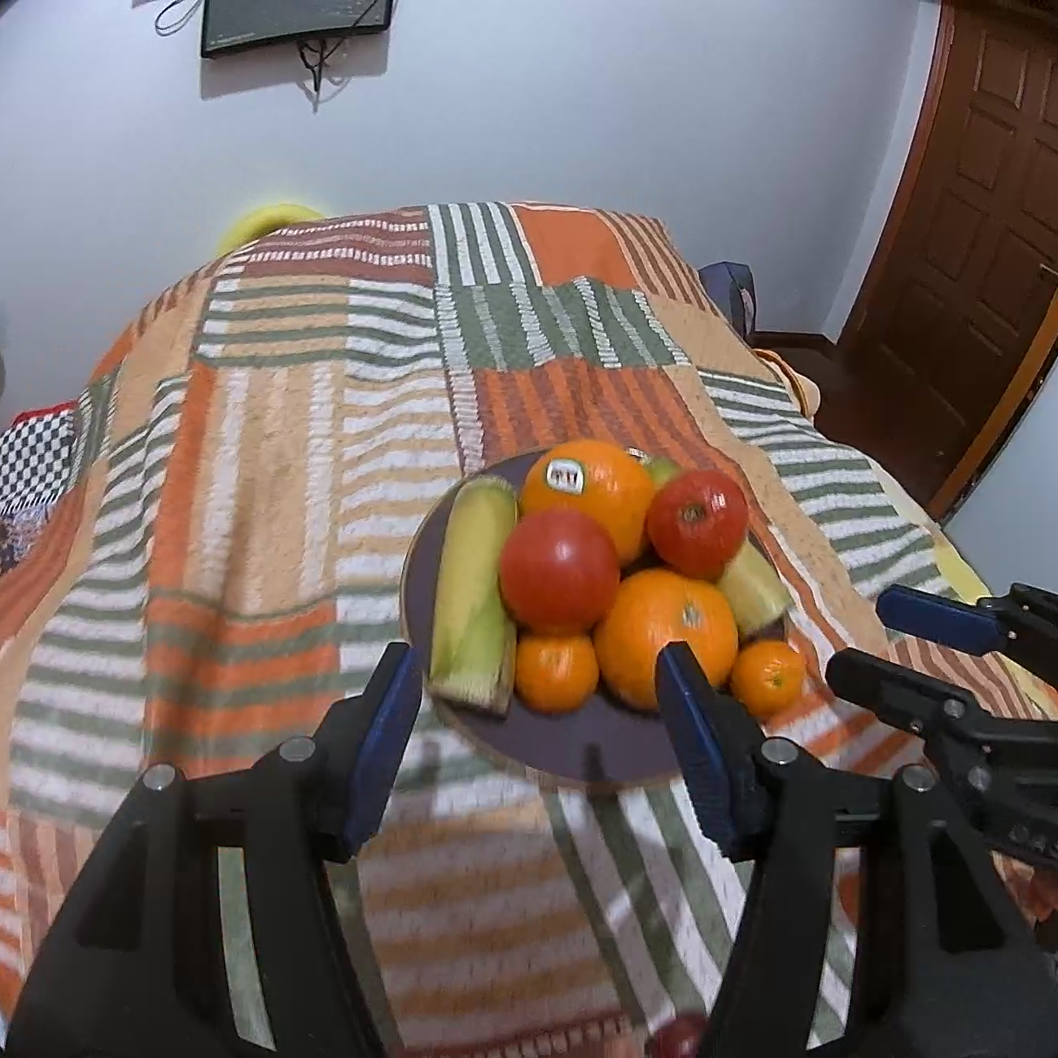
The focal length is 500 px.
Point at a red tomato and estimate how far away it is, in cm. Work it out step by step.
Location: (560, 570)
Edges: (559, 508), (559, 635)
Size in the image = 635 - 508 = 127 px
True size: about 5.0 cm
Depth = focal length * true size / size in the image = 500 * 5.0 / 127 = 19.7 cm
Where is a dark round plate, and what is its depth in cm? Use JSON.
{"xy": [605, 744], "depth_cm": 20.3}
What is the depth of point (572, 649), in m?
0.202
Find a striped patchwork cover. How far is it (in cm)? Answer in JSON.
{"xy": [270, 435], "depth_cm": 29.0}
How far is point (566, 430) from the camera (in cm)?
33.0
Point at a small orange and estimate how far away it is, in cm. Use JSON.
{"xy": [659, 608], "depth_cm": 19.9}
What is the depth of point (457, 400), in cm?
33.1
